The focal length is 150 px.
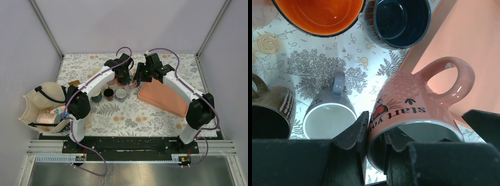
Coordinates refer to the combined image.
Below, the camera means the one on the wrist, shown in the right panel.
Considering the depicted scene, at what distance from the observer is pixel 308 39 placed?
22.4cm

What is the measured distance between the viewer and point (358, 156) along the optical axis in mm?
62

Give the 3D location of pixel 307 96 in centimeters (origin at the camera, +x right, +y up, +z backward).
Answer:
(-11.8, -0.3, -25.9)

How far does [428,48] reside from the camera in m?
0.263

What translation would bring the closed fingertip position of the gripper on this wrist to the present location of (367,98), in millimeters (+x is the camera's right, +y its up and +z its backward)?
(-14, 11, -141)

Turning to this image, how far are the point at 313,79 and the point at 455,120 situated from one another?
0.298 meters

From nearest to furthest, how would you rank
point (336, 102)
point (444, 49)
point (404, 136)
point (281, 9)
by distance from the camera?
point (404, 136)
point (281, 9)
point (336, 102)
point (444, 49)

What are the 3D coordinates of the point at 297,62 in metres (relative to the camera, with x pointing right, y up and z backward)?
(-0.123, 0.050, -0.232)

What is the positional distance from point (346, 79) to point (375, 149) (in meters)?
0.174

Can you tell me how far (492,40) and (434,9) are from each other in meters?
0.139

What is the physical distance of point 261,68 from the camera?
0.734ft

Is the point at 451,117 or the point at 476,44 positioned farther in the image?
the point at 476,44

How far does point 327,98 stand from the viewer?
0.623 ft

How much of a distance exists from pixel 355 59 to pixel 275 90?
0.126 m

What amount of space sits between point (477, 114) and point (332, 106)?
0.211 m

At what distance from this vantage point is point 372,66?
265 millimetres

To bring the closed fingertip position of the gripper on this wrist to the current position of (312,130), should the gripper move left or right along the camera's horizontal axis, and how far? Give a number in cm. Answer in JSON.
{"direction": "left", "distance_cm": 8.1}

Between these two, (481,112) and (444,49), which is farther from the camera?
(444,49)

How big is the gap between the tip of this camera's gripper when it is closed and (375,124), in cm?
4.7

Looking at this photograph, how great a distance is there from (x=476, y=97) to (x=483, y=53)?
0.330 ft

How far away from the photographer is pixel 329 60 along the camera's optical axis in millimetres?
243

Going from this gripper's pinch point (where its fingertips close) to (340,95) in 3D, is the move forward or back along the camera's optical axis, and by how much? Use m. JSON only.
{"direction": "forward", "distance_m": 0.053}

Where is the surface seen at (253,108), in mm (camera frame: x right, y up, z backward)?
(-142, -16, -172)

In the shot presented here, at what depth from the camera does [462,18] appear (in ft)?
0.842

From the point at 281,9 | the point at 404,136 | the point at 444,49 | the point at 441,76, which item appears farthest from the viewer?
the point at 441,76

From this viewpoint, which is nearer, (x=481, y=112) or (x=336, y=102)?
(x=481, y=112)

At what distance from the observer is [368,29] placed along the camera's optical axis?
8.32 inches
